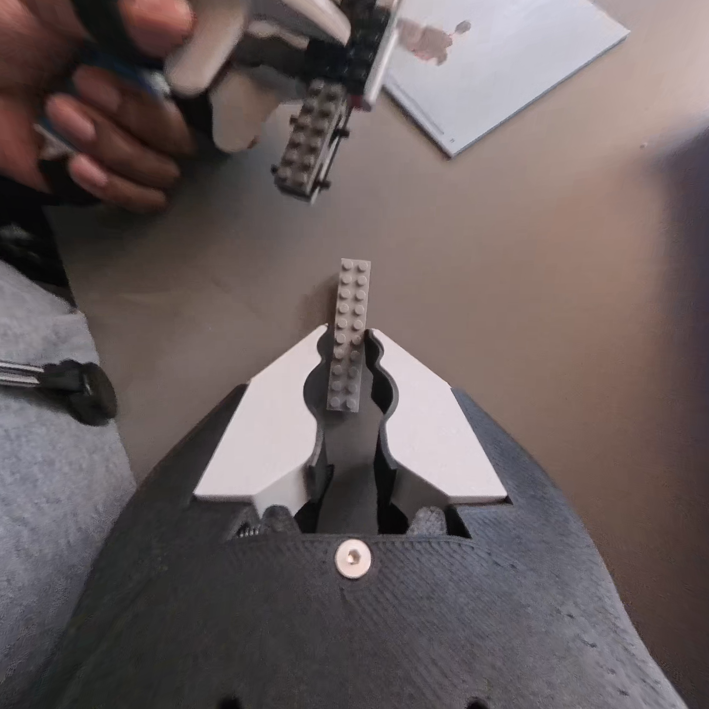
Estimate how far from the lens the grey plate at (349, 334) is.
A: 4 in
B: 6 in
B
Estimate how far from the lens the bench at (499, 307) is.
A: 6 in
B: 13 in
A
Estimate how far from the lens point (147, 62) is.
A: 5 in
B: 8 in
A
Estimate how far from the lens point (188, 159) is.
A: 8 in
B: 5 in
A
